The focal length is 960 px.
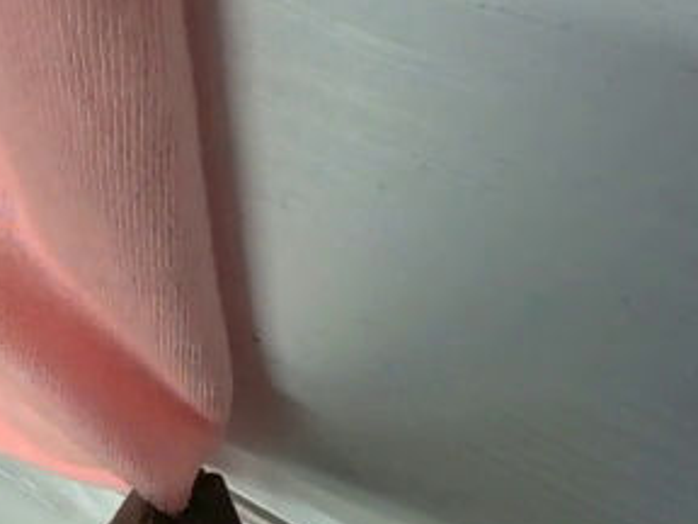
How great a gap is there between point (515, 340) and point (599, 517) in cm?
2.9

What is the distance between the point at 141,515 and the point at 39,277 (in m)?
0.03

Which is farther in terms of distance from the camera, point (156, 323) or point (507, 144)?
point (156, 323)

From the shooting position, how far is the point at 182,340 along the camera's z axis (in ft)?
0.38

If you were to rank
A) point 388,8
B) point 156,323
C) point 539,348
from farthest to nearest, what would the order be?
1. point 156,323
2. point 539,348
3. point 388,8

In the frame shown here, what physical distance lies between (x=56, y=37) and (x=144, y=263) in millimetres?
28

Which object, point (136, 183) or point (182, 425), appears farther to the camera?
point (182, 425)

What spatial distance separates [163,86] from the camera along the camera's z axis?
0.294ft

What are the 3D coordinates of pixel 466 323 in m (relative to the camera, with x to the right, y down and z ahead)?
(0.011, 0.006, 0.093)

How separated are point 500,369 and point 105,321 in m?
0.05

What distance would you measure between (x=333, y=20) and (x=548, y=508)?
65mm

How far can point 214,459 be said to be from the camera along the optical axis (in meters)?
0.17

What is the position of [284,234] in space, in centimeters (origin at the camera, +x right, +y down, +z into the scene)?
(-0.7, -0.3, 9.8)

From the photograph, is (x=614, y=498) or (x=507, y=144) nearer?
(x=507, y=144)

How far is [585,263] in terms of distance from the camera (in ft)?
0.26

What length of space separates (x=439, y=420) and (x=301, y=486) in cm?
4.7

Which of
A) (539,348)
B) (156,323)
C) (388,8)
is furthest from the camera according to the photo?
(156,323)

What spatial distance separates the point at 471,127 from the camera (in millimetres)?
74

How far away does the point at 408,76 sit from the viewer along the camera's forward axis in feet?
0.24

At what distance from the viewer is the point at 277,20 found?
0.250 feet

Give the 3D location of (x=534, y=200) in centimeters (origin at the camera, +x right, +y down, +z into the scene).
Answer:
(1.4, -0.4, 7.6)

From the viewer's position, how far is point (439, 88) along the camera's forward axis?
7.3 centimetres

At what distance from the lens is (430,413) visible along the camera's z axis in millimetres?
110
